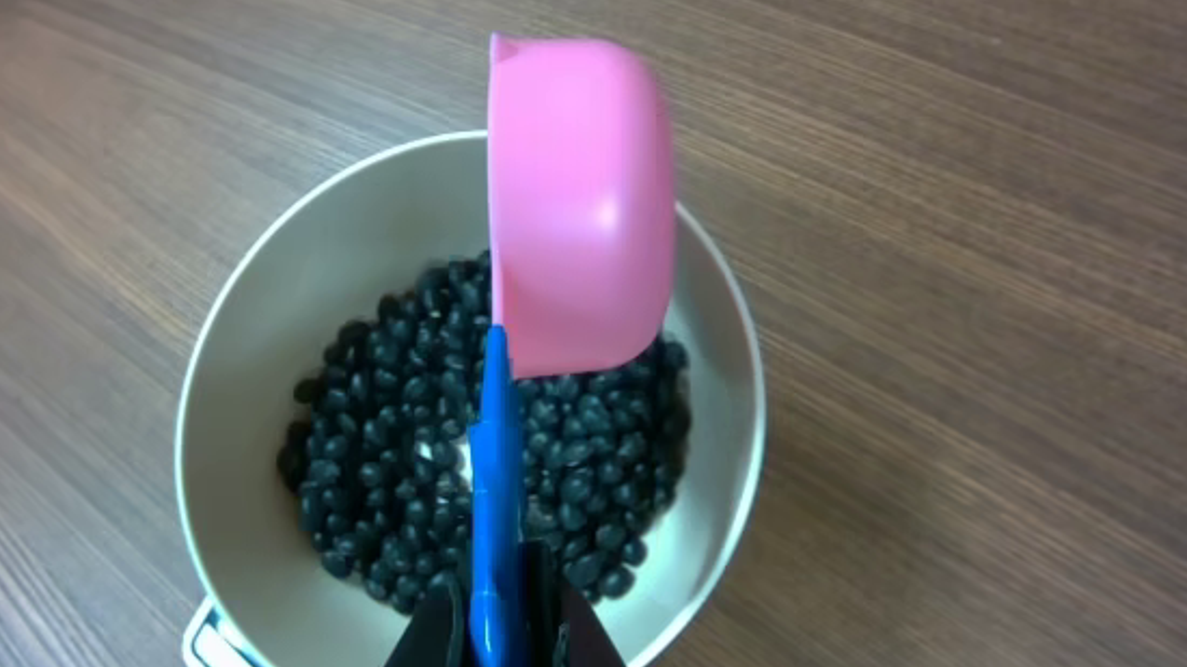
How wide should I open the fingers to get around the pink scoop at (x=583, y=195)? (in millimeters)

The width across the pink scoop at (x=583, y=195) works out to 35 millimeters.

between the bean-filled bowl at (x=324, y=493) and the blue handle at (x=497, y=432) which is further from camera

Of the bean-filled bowl at (x=324, y=493) and the blue handle at (x=497, y=432), the one sitting further away is the bean-filled bowl.

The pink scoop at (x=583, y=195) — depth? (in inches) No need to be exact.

The estimated depth of the pink scoop at (x=583, y=195) from the camera is 5 inches.

